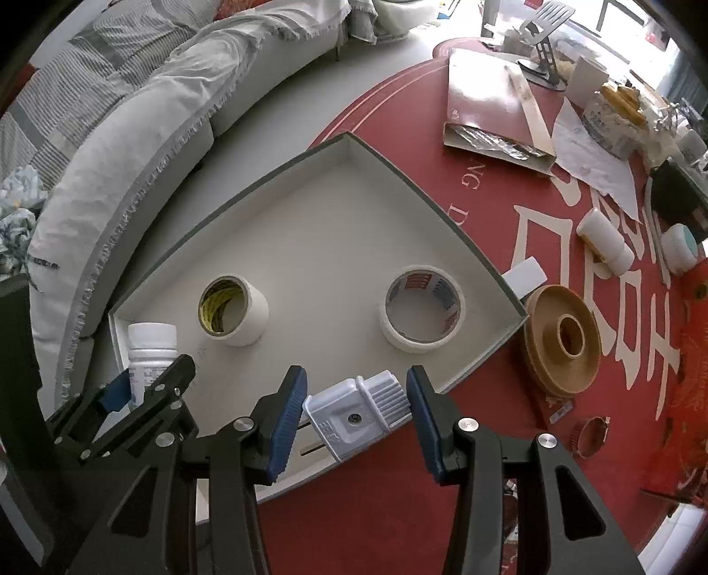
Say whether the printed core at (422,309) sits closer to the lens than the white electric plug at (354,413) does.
no
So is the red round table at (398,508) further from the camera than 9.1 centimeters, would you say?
yes
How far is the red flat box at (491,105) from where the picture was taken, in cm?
22.7 centimeters from the camera.
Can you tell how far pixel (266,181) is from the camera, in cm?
About 20.7 centimeters from the camera.
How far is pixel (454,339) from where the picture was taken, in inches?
It's about 7.0 inches away.
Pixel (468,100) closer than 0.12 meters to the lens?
no
